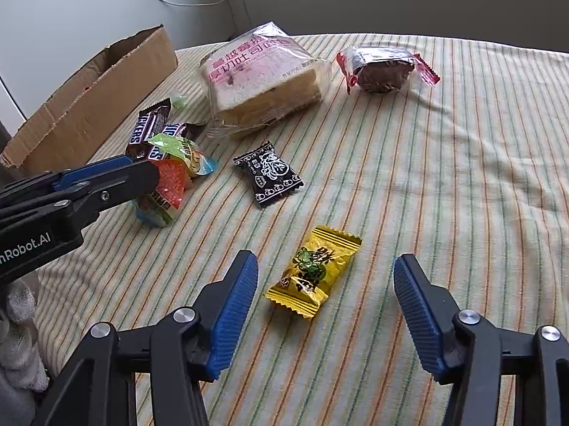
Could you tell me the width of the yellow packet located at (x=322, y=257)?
2.2 cm.
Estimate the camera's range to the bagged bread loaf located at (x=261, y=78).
20.1 cm.
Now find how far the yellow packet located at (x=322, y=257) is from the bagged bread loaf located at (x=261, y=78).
13.7 cm.
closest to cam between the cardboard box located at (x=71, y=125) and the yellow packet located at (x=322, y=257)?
The yellow packet.
